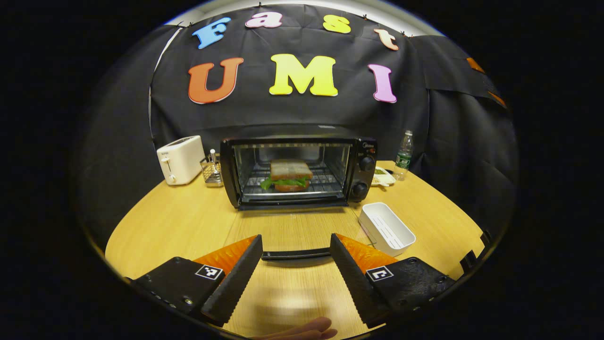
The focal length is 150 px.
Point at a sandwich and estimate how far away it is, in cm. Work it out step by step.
Pixel: (290, 171)
Edges: (270, 175), (312, 175)
Apparent size = 312 − 270 = 42 px
True size ≈ 9.6 cm
Distance = focal length × true size ÷ apparent size = 150 × 9.6 ÷ 42 = 34.3 cm
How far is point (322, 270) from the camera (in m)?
0.196
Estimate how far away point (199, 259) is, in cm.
7.6
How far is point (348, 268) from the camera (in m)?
0.086
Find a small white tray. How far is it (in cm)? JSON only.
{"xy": [389, 233], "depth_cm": 26.0}
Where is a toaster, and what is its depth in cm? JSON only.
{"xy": [181, 155], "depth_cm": 37.6}
